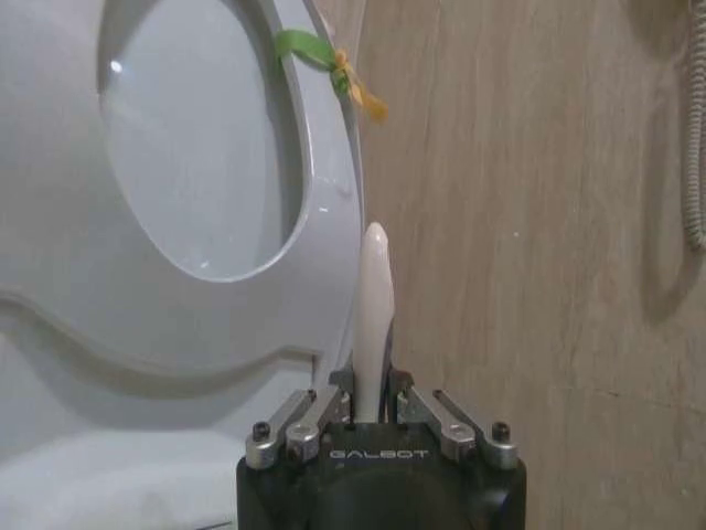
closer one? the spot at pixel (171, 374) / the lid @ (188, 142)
The spot at pixel (171, 374).

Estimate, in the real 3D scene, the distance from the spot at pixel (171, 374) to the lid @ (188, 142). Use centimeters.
18.2cm.

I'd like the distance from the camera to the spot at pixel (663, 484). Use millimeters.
461mm.

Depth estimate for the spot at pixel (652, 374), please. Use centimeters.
48.8cm.

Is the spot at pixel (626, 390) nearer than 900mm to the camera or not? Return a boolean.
True

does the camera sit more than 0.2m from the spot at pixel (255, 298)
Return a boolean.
True

